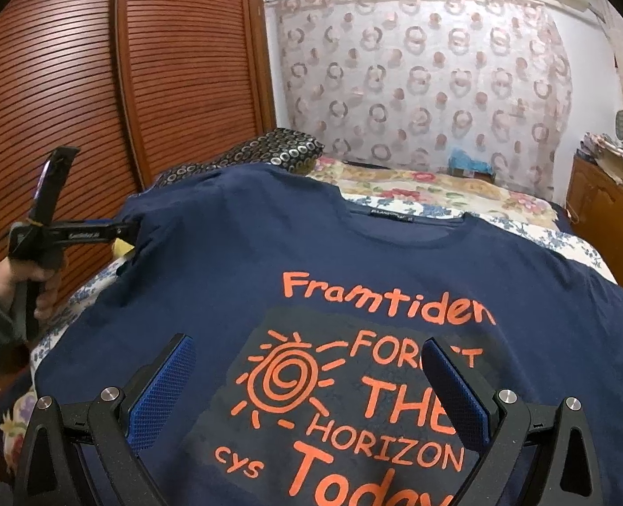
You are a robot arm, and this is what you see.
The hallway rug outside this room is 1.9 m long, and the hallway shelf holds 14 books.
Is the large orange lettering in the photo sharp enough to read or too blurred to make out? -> Sharp enough to read
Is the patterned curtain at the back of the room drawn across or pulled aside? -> Drawn across
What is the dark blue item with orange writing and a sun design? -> A T-shirt
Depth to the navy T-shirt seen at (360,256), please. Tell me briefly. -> Maybe 28.6 centimeters.
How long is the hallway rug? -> The hallway rug is 1.9 m long.
